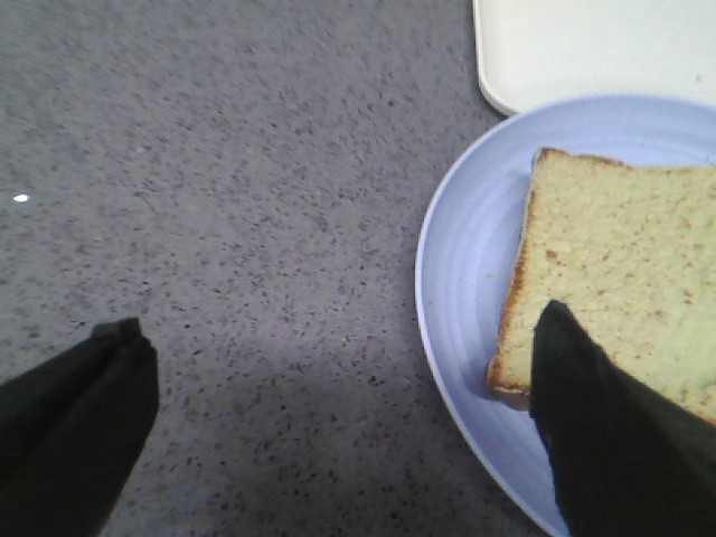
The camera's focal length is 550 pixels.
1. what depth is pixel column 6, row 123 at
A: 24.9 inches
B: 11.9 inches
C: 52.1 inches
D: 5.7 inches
B
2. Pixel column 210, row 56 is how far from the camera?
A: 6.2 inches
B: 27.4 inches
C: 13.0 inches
C
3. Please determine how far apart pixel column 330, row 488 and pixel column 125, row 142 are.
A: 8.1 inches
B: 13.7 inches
A
